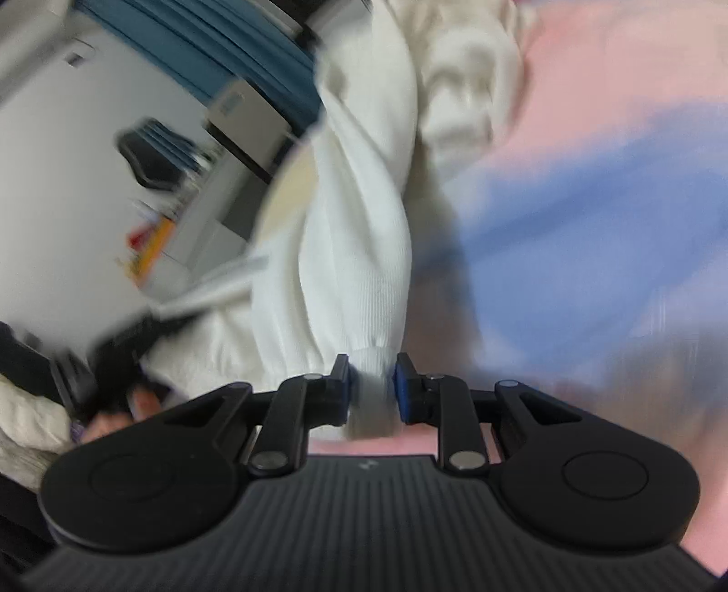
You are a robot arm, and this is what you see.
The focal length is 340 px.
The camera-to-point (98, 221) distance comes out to 1.3 m.
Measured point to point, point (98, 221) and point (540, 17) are 1.9 m apart.
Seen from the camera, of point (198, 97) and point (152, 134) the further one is point (198, 97).
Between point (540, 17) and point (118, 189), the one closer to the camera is point (540, 17).
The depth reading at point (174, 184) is 1.6 m.
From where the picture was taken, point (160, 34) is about 1.4 m away.
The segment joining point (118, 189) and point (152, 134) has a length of 0.4 m.
